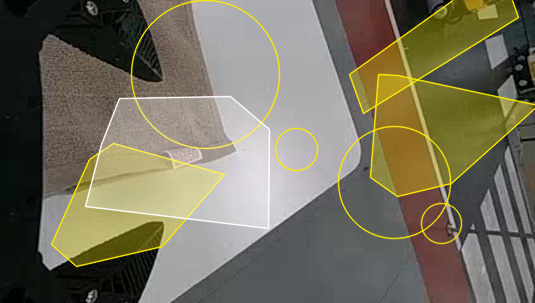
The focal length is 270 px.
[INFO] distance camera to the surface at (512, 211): 4.5 metres
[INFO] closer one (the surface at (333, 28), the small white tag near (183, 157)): the small white tag near (183, 157)
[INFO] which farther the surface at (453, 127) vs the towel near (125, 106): the surface at (453, 127)
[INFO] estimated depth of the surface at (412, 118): 2.5 metres
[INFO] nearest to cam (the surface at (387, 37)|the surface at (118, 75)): the surface at (118, 75)
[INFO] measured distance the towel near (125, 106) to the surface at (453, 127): 3.8 metres
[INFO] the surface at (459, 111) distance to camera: 3.5 metres
